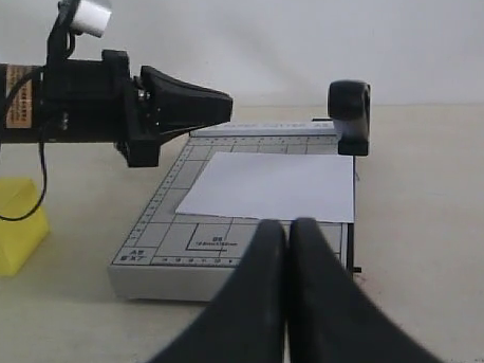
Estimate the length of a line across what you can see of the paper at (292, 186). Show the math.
Actual span ≈ 14.4 cm
Opposite edges: (194, 184), (353, 188)
Span in the image = √((353 - 194)² + (188 - 184)²) = 159 px
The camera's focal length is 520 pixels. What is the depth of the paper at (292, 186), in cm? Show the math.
Depth = focal length · actual span / span in the image = 520 · 14.4 / 159 = 47.1 cm
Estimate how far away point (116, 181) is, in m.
0.566
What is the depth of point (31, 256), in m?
0.462
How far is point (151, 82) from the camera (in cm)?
38.4
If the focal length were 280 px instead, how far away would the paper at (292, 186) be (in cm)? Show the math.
Depth = focal length · actual span / span in the image = 280 · 14.4 / 159 = 25.4 cm
